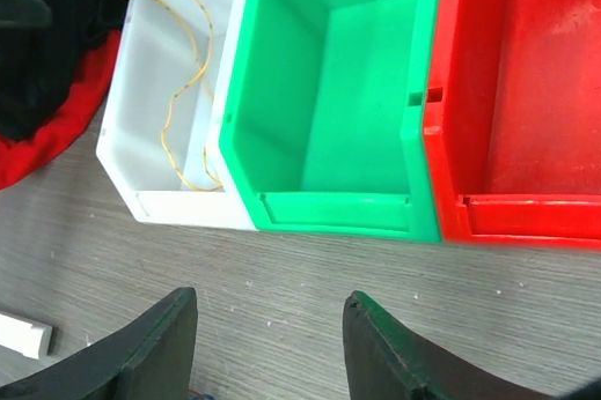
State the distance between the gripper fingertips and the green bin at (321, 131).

Approx. 22.0 cm

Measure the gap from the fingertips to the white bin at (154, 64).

Approx. 29.9 cm

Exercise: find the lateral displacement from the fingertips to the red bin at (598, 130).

16.4 cm to the right

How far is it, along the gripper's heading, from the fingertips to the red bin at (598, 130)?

Approx. 11.9 cm

